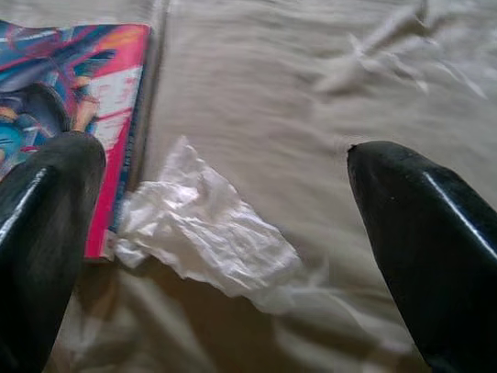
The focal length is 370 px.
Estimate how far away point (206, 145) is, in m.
0.285
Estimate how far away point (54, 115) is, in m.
0.278
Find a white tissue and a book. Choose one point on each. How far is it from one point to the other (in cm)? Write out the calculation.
White tissue: at (189, 219), depth: about 24.3 cm
Book: at (29, 85), depth: about 29.5 cm
Offset across the image: about 16.5 cm
Depth offset = 29.5 - 24.3 = 5.2 cm
Straight-line distance = sqrt(offset across the image^2 + depth offset^2) = sqrt(16.5^2 + 5.2^2) = 17.3 cm
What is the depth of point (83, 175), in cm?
8.5
